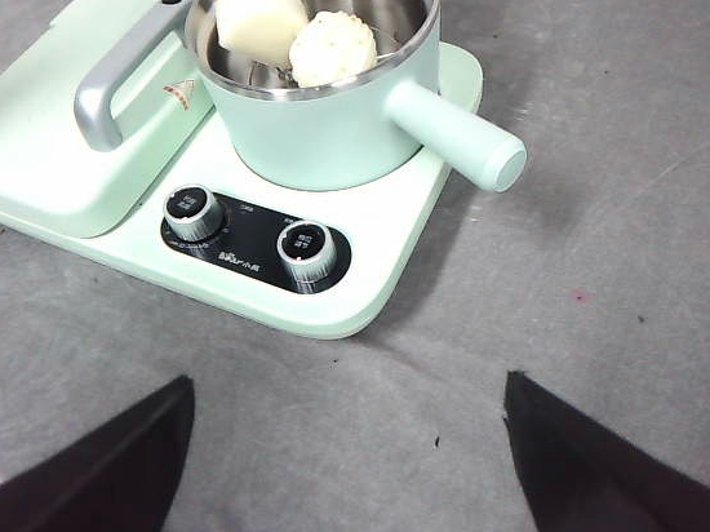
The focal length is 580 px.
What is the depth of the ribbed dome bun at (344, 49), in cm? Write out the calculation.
Actual size ~ 5.3 cm
Opposite edges: (289, 49), (376, 49)
Apparent size = 376 - 289 = 87 px
Distance from the camera = focal length * actual size / apparent size = 580 * 5.3 / 87 = 35.3 cm
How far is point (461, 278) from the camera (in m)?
0.395
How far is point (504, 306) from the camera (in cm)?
37.9
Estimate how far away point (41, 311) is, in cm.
43.0
